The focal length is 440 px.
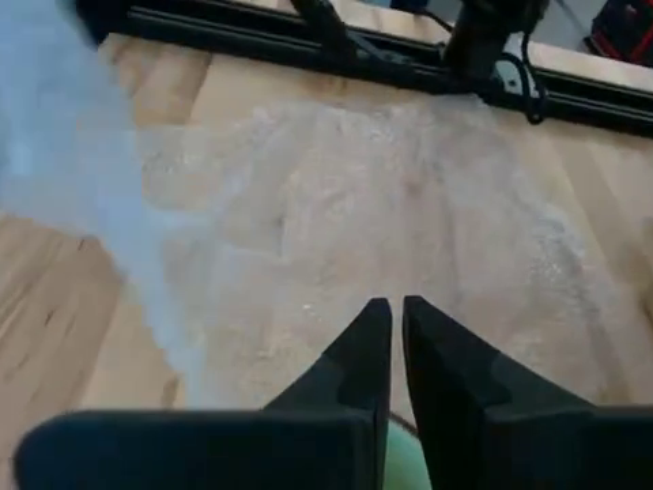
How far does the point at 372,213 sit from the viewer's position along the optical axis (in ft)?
1.081

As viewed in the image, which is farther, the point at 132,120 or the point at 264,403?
the point at 132,120

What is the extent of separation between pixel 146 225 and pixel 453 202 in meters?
0.229

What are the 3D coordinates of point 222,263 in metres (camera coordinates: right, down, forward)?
(-0.063, 0.011, 0.276)

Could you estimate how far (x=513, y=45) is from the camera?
1.589 feet

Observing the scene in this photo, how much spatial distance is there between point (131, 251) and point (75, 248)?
3.1 cm

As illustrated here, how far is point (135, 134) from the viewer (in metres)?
0.350

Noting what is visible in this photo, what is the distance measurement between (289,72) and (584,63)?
1.323ft

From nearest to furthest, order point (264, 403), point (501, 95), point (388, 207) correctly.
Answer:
point (264, 403) < point (388, 207) < point (501, 95)

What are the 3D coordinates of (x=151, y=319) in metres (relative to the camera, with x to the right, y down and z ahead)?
(-0.095, 0.041, 0.248)

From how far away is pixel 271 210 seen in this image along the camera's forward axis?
31.4cm

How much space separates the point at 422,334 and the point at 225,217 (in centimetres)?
23.8

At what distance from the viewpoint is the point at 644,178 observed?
0.433 m

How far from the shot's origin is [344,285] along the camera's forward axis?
0.281 meters

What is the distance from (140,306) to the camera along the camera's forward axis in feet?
0.827

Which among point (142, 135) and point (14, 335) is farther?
point (142, 135)

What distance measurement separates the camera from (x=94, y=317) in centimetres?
24.4
